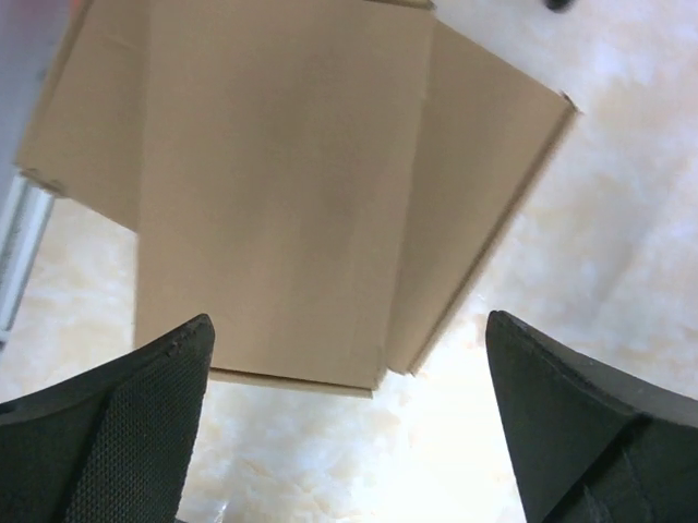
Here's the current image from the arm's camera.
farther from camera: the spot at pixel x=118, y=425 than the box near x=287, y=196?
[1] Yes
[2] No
2
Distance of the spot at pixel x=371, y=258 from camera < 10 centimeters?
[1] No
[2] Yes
1
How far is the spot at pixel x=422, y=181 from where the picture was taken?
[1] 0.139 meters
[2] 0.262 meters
2
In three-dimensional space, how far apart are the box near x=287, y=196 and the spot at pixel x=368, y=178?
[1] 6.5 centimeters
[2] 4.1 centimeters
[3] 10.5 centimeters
2
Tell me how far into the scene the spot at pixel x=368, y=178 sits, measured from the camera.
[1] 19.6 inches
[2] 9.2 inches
2
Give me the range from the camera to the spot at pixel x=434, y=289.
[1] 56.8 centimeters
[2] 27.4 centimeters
2
